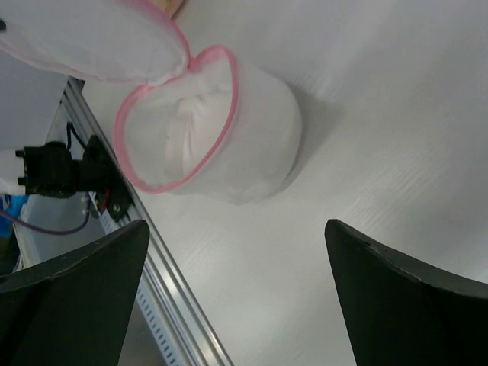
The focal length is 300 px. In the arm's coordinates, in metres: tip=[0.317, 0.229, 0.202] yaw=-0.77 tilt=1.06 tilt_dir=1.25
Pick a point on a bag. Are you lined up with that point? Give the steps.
Bag: at (232, 152)
Where the gripper would land if it went straight down: (352, 210)
Offset right in the image: about -0.070 m
Offset up in the image: about 0.052 m
Image right, in the arm's axes = (cos(yaw), sin(yaw)) = (cos(-0.77), sin(-0.77)) = (0.718, -0.696)
Image up, in the arm's axes = (-sin(yaw), cos(yaw)) = (0.696, 0.718)
Move = offset right * image right + offset up * image up = -0.070 * (0.718, -0.696) + 0.052 * (0.696, 0.718) = (-0.014, 0.086) m
New position = tip + move = (0.317, 0.229) + (-0.014, 0.086) = (0.303, 0.315) m
Distance to move = sqrt((-0.014)^2 + 0.086^2) = 0.087 m
Lined up (within 0.02 m)? 0.087 >= 0.02, so no
